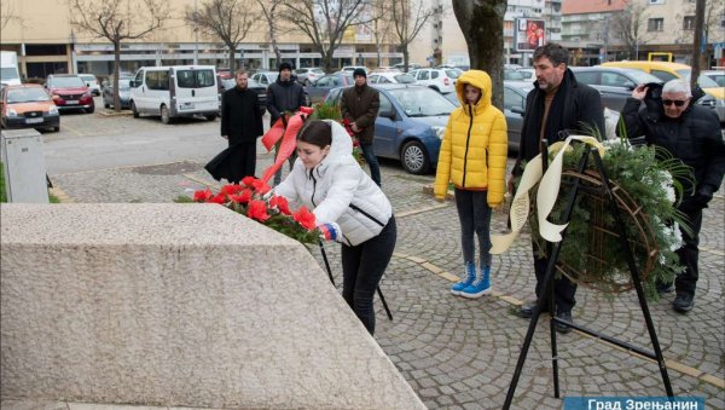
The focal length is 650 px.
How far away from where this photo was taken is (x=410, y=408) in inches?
105

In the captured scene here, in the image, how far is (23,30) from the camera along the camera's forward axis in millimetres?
50469

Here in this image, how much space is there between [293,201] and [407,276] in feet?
8.13

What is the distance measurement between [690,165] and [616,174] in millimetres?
2090

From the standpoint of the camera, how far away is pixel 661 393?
3871 mm

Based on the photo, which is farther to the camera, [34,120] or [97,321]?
[34,120]

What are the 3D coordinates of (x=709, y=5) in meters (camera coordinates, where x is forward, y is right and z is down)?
(47.59, 25.37, -14.56)

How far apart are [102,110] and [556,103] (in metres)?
28.4

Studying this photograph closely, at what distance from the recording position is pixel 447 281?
5.83m

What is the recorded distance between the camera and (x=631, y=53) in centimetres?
6562

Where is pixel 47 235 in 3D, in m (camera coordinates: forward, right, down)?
(2.54, -1.23, 0.12)

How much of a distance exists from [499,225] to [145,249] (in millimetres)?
5703

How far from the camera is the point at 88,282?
2510 mm

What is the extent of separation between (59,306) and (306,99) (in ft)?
28.0

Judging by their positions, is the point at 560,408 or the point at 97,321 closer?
the point at 97,321

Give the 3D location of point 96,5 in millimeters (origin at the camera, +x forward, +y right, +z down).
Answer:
(34438, -14078, -10534)

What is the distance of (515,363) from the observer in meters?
4.26

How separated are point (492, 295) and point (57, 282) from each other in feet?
12.3

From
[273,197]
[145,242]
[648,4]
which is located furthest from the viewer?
[648,4]

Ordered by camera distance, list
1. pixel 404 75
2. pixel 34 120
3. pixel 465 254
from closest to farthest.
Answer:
pixel 465 254 < pixel 34 120 < pixel 404 75

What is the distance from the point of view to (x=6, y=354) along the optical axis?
8.50 ft

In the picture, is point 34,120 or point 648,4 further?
point 648,4

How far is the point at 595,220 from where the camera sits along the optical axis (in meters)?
3.32
